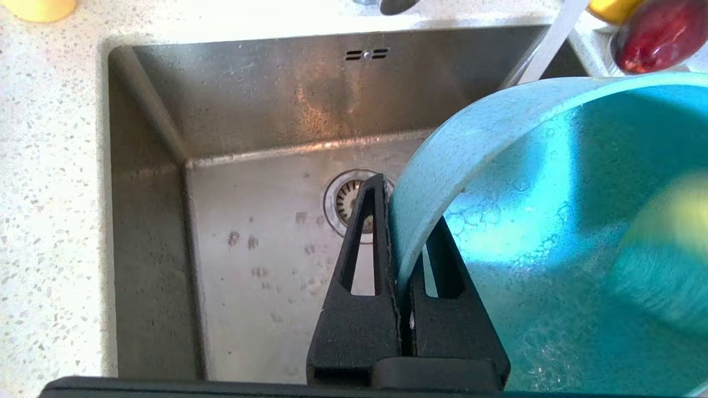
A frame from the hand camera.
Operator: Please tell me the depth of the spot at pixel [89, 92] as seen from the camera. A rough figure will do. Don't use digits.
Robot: Twenty-eight centimetres.
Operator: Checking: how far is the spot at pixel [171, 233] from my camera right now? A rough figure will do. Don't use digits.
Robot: Thirty-nine centimetres.
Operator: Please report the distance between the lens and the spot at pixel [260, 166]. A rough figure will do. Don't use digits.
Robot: Fifty-two centimetres.
